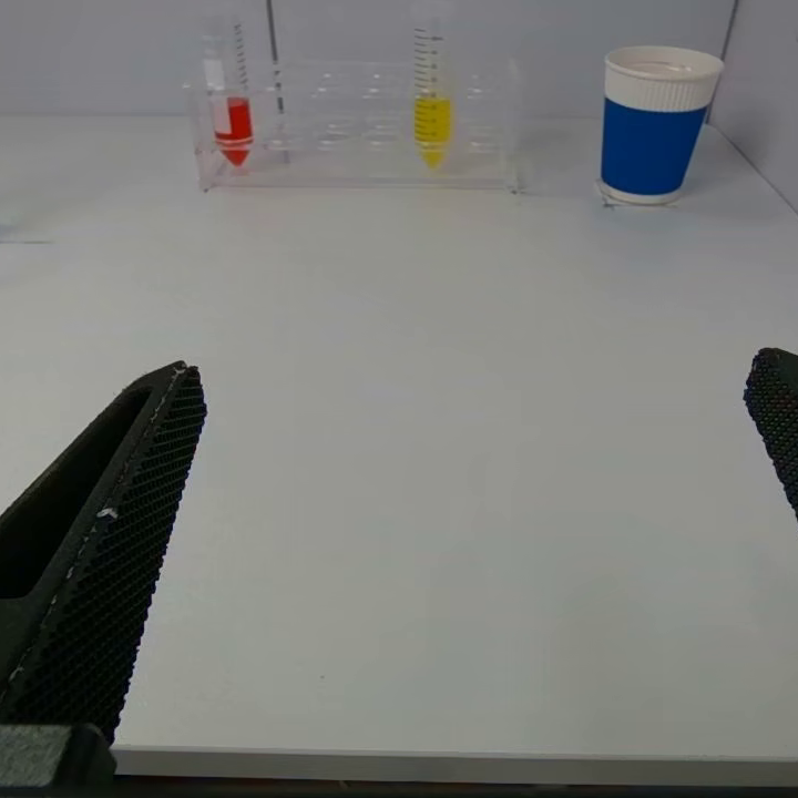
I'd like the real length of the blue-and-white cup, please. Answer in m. roughly 0.109 metres
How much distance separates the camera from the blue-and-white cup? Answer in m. roughly 0.455 metres
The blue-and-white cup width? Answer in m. roughly 0.064 metres
